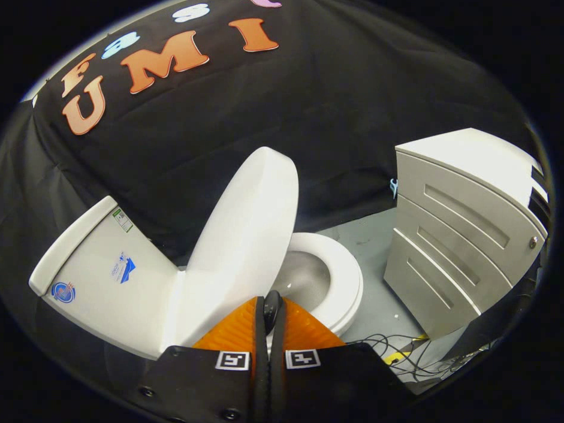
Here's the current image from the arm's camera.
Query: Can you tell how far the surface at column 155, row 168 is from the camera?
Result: 80.3 cm
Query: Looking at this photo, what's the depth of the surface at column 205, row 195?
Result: 95.0 cm
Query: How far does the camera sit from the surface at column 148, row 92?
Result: 57.5 cm
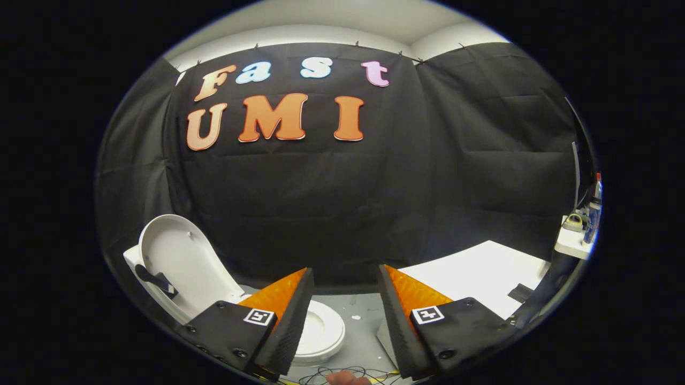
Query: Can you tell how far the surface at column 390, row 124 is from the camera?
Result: 101.2 cm
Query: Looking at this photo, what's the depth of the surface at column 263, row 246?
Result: 100.7 cm
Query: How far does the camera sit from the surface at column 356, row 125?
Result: 97.5 cm
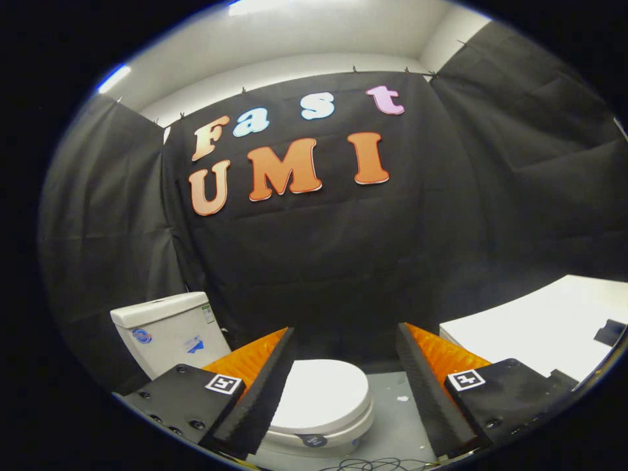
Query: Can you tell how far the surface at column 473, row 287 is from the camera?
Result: 89.0 cm
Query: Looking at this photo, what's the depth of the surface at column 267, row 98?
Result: 116.4 cm
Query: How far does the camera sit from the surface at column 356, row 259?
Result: 104.1 cm
